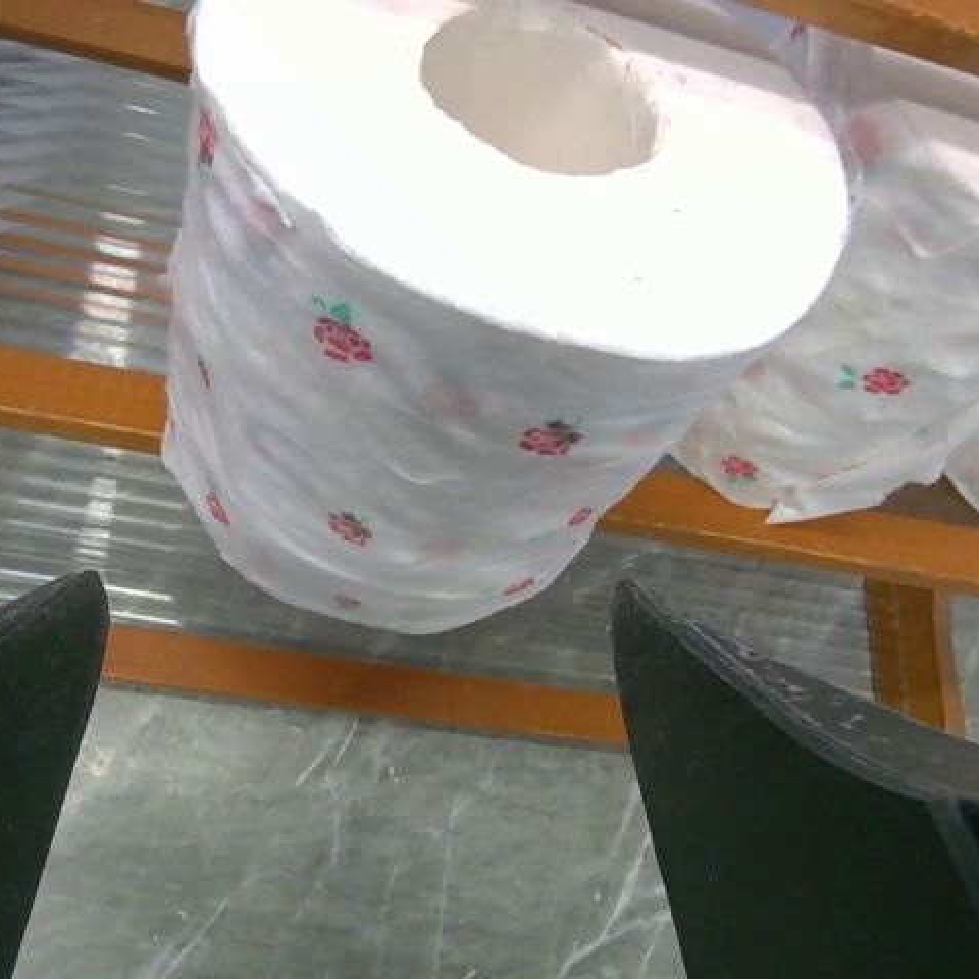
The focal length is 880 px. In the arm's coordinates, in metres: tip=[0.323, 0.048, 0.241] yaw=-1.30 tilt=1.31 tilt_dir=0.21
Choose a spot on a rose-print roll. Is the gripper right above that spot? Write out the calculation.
Rose-print roll: pixel (480, 300)
Going straight down, the gripper lands at: (241, 758)
Gap right in the image ≈ 0.007 m
Gap up in the image ≈ 0.027 m
Image right, in the arm's axes = (cos(yaw), sin(yaw)) = (cos(-1.30), sin(-1.30)) = (0.267, -0.964)
Image up, in the arm's axes = (-sin(yaw), cos(yaw)) = (0.964, 0.267)
Move = gap right × image right + gap up × image up = 0.007 × (0.267, -0.964) + 0.027 × (0.964, 0.267) = (0.028, 0.000) m
New position = tip + move = (0.323, 0.048) + (0.028, 0.000) = (0.351, 0.048) m
Distance to move = √(0.028² + 0.000²) = 0.028 m
Lined up (within 0.02 m)? 0.028 ≥ 0.02, so no
